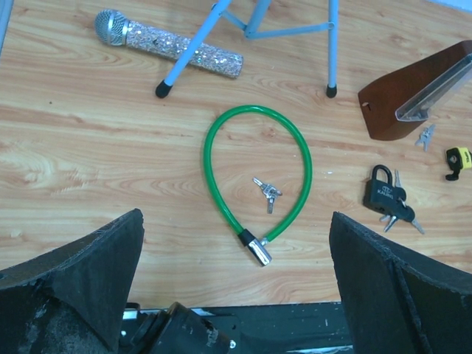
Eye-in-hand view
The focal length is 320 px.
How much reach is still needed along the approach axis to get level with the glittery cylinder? 39.2 centimetres
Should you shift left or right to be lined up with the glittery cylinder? Left
